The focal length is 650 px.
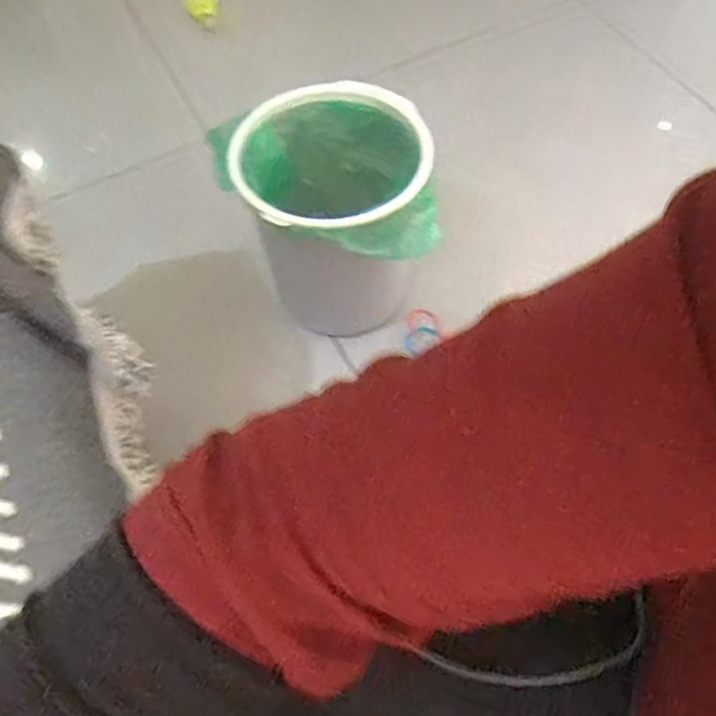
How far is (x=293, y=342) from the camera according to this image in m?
0.945

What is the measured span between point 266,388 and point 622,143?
106.2cm

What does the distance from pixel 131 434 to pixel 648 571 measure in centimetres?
48.5

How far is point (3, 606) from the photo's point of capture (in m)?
0.388

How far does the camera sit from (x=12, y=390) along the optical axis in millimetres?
474

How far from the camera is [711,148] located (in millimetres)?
1394

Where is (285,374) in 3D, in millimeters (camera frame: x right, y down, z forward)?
(-102, 24, 920)

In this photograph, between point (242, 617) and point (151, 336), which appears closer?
point (242, 617)

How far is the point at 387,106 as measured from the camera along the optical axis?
31.07 inches

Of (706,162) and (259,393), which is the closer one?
(259,393)

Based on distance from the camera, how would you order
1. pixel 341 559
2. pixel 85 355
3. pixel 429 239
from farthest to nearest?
1. pixel 429 239
2. pixel 85 355
3. pixel 341 559

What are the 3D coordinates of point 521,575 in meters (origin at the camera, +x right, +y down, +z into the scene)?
(0.044, 0.058, 0.174)

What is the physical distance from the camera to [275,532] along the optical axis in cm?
19.3

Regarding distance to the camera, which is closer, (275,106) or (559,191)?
(275,106)

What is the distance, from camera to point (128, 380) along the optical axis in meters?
0.564

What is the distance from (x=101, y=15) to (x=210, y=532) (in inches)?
52.94

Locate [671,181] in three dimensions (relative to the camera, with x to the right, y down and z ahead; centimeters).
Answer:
(73.1, -41.0, 151.6)

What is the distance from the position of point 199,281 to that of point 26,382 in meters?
0.462

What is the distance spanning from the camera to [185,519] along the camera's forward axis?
20.2 centimetres

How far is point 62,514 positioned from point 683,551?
0.386 meters

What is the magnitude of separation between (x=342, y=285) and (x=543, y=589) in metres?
0.769

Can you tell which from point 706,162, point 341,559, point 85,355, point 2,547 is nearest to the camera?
point 341,559

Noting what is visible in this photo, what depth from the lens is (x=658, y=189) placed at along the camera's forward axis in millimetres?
1551
